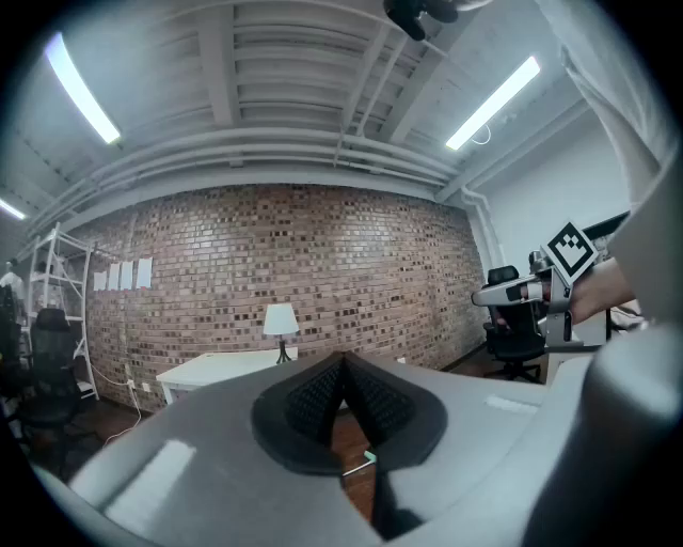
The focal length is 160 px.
1. Estimate depth: the spot at pixel [451, 243].
About 212 cm.
2. How much distance lies between the spot at pixel [386, 253] and the spot at pixel [437, 330], point to point?
Just about 111 cm.
3. Assess if the spot at pixel [454, 300] is at a larger distance from the camera than the spot at pixel [308, 312]. True or false?
true
4. Depth to the spot at pixel [383, 338], please.
About 150 cm.
5. How far into the scene is the spot at pixel [386, 253], counting from the camera?
That's 172 cm.
